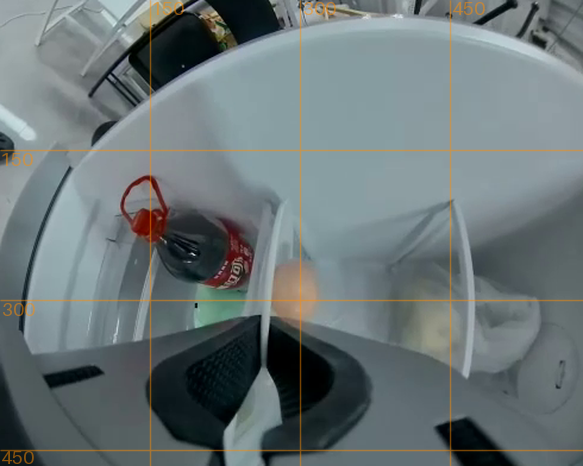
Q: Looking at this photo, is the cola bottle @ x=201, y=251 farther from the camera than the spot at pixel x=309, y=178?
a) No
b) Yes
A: b
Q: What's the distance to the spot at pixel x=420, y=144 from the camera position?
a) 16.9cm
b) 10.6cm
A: b
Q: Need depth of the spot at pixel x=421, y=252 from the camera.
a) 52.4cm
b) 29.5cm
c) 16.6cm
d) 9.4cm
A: b
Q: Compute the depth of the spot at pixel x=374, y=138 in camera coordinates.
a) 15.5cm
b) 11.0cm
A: b
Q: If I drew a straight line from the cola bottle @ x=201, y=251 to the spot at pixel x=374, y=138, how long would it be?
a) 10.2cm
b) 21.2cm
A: b
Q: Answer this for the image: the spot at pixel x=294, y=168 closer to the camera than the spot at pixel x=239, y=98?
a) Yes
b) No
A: b
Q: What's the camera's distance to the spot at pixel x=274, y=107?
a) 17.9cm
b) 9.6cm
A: b
